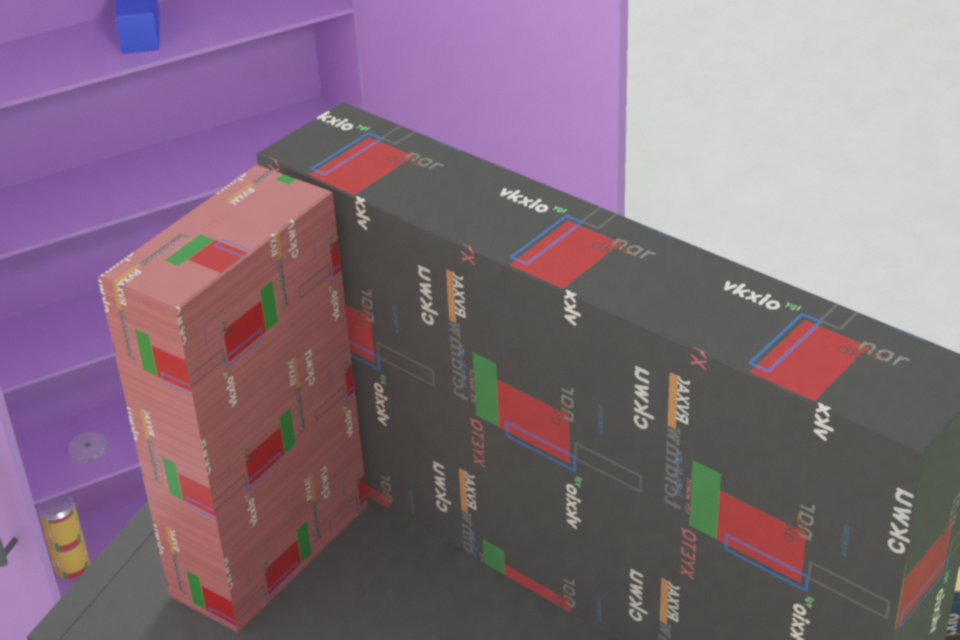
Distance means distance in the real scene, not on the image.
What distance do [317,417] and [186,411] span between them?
3.23 inches

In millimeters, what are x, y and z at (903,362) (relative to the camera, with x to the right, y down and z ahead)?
(143, 14, 554)

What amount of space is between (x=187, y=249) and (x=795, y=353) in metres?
0.230

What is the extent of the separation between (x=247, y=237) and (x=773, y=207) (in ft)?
8.642

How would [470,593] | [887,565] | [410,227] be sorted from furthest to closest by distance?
[470,593]
[410,227]
[887,565]

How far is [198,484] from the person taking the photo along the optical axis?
64.7 cm

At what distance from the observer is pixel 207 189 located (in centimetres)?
215.8

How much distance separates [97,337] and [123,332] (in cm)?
167.6

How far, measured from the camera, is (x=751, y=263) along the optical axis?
3.025m

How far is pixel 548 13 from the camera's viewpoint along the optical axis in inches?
73.07

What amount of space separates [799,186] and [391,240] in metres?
2.670

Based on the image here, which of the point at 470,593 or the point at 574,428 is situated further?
the point at 470,593

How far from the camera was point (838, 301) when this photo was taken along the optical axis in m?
2.923

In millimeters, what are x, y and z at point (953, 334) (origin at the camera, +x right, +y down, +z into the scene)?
(820, 25, 2836)

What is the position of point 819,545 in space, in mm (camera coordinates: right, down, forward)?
(119, 79, 572)

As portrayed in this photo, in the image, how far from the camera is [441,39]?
6.613 feet

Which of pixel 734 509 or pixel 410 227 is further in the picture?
pixel 410 227

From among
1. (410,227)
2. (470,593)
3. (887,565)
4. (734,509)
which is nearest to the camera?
(887,565)

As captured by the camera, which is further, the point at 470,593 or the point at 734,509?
the point at 470,593

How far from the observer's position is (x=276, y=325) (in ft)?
2.117

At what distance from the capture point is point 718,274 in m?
0.598

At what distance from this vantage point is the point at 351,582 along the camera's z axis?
0.716 metres

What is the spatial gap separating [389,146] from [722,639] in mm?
240
